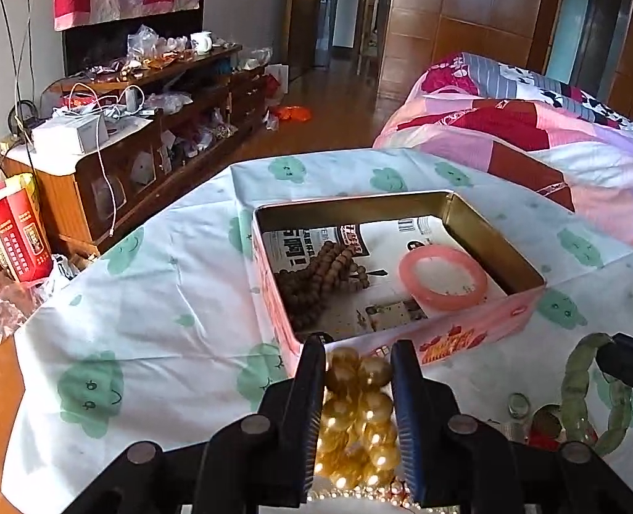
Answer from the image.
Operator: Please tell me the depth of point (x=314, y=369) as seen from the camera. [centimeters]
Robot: Along the camera's viewing axis, point (x=314, y=369) is 10.4 centimeters out.
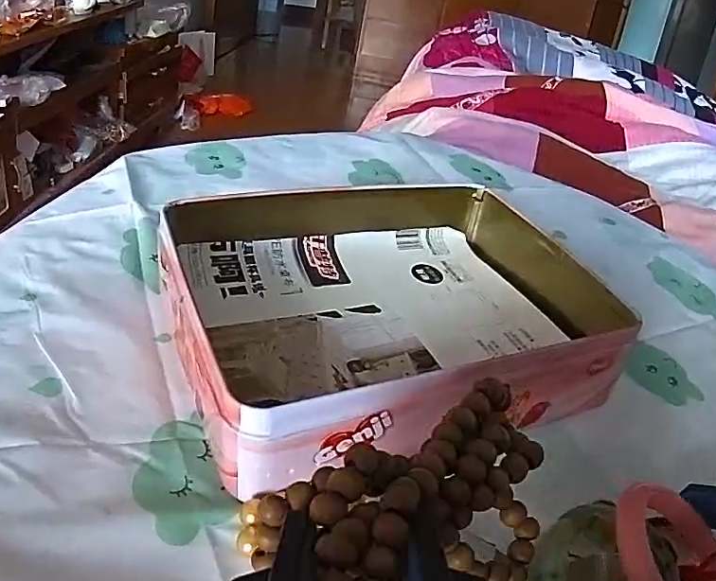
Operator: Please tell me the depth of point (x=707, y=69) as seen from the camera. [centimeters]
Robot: Along the camera's viewing axis, point (x=707, y=69) is 273.8 centimeters out.
